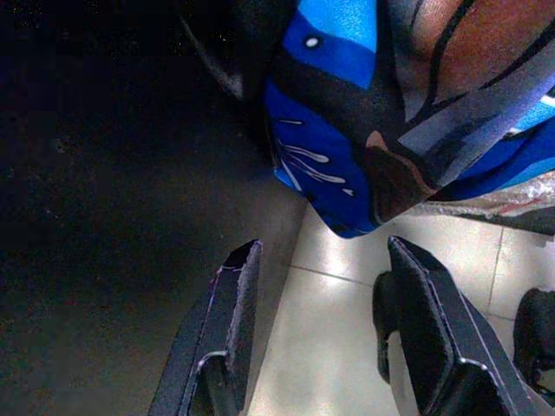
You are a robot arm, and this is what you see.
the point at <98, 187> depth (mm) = 124
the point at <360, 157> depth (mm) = 192
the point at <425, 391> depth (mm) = 79
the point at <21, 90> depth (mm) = 90
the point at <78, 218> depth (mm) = 119
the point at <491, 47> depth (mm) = 95
